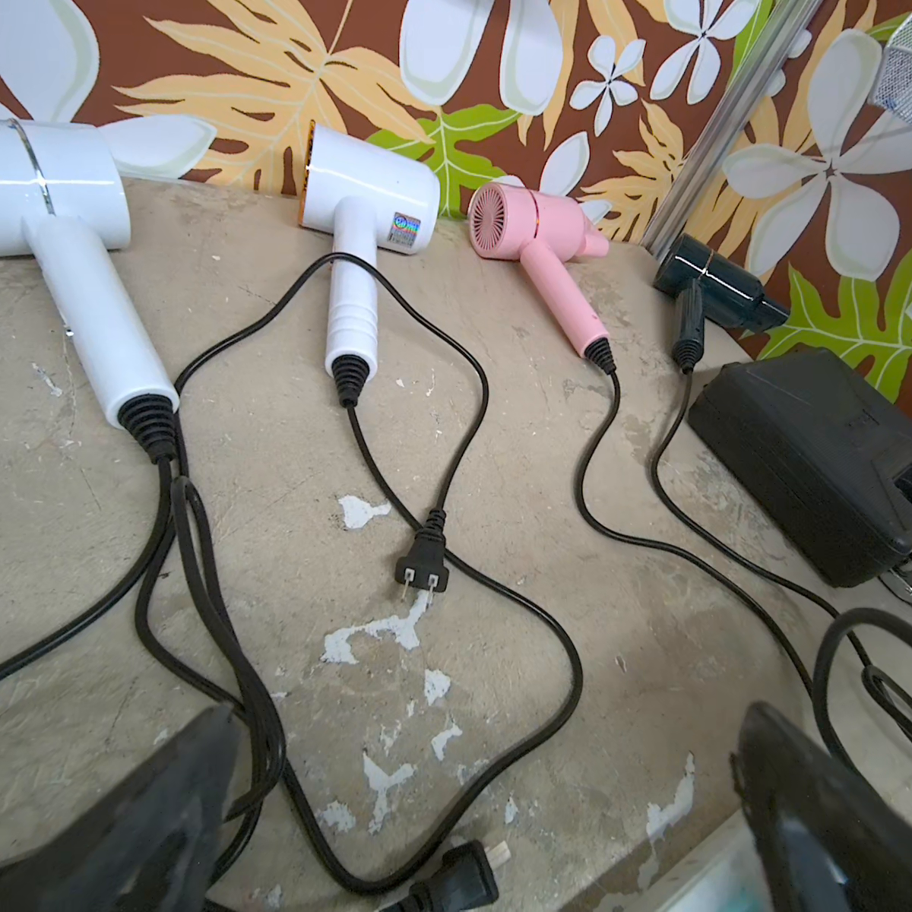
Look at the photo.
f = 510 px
> How far is the small black plug located at (423, 565) from the end effector fingertips, in mm? Leave out the unit.
172
